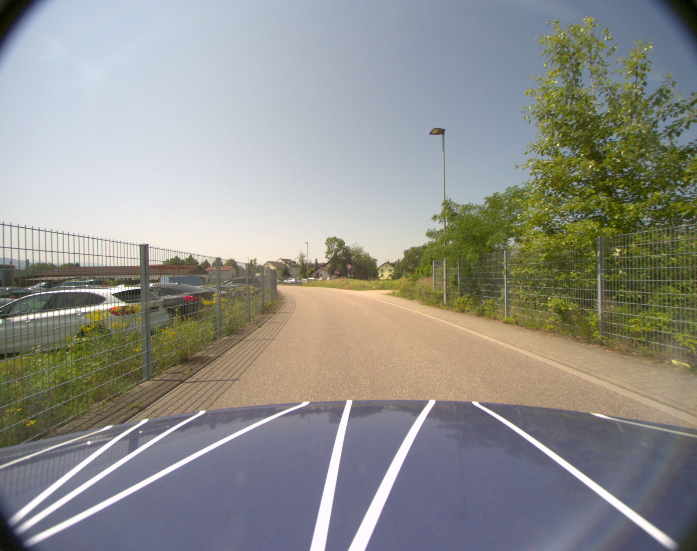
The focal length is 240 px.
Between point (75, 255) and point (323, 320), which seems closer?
point (75, 255)

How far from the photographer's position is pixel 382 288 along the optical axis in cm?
2510

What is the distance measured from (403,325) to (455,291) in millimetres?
3201

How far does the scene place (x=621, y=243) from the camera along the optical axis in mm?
4599

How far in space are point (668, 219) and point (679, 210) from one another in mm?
612

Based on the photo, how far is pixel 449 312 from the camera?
9.79m

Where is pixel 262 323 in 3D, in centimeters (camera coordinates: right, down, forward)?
(-325, 170, 916)

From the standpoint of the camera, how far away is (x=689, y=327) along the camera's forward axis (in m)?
4.07

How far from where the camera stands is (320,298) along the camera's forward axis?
1904cm

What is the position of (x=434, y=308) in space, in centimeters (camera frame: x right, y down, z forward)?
(369, 130, 1061)

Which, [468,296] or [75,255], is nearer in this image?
[75,255]

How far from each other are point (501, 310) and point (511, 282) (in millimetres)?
910

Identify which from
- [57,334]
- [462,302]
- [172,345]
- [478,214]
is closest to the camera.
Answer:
[172,345]

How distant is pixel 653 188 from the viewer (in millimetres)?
5320

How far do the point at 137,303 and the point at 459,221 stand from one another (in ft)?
29.2

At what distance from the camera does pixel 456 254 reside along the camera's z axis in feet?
33.9

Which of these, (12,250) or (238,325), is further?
(238,325)

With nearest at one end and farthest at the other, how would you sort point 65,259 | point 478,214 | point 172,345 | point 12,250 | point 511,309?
point 12,250
point 65,259
point 172,345
point 511,309
point 478,214

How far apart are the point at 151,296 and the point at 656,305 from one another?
8145 millimetres

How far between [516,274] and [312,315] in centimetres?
760

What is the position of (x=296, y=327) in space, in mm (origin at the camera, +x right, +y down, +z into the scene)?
(-1826, 1682, 8305)

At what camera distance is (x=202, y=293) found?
540 cm

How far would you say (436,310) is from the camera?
10.8 meters
